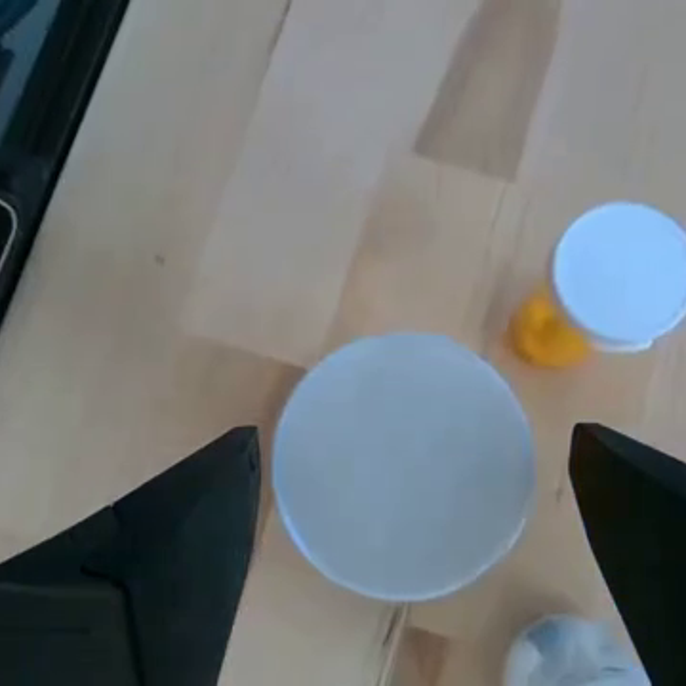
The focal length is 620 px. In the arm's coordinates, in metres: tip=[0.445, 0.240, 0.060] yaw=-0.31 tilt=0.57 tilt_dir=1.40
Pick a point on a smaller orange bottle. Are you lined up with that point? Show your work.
Smaller orange bottle: pixel (622, 286)
Where the gripper would land: (424, 449)
Gap right in the picture ≈ 0.036 m
Gap up in the picture ≈ 0.028 m
Picture right, in the arm's axes = (cos(yaw), sin(yaw)) = (cos(-0.31), sin(-0.31)) = (0.952, -0.305)
Picture up, in the arm's axes = (-sin(yaw), cos(yaw)) = (0.305, 0.952)
Move = gap right * picture right + gap up * picture up = 0.036 * (0.952, -0.305) + 0.028 * (0.305, 0.952) = (0.043, 0.016) m
Goal = tip + move = (0.445, 0.240) + (0.043, 0.016) = (0.488, 0.256) m
Length of the move = sqrt(0.043^2 + 0.016^2) = 0.046 m
Lined up (within 0.02 m)? 0.046 >= 0.02, so no
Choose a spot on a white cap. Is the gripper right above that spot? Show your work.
White cap: pixel (401, 464)
Where the gripper would land: (424, 449)
Gap right in the picture ≈ -0.004 m
Gap up in the picture ≈ -0.002 m
Picture right, in the arm's axes = (cos(yaw), sin(yaw)) = (cos(-0.31), sin(-0.31)) = (0.952, -0.305)
Picture up, in the arm's axes = (-sin(yaw), cos(yaw)) = (0.305, 0.952)
Move = gap right * picture right + gap up * picture up = -0.004 * (0.952, -0.305) + (-0.002) * (0.305, 0.952) = (-0.004, -0.001) m
Goal = tip + move = (0.445, 0.240) + (-0.004, -0.001) = (0.441, 0.239) m
Length of the move = sqrt((-0.004)^2 + (-0.001)^2) = 0.004 m
Lined up (within 0.02 m)? 0.004 < 0.02, so yes
